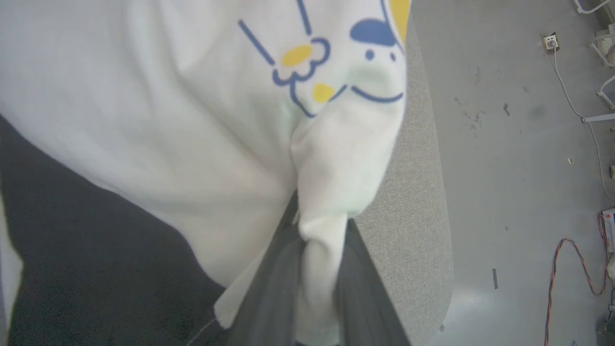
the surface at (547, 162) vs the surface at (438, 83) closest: The surface at (438, 83).
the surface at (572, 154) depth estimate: 122.6cm.
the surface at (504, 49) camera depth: 109.7cm.
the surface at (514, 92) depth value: 107.7cm.
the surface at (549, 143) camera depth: 114.6cm.
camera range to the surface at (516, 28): 117.7cm.
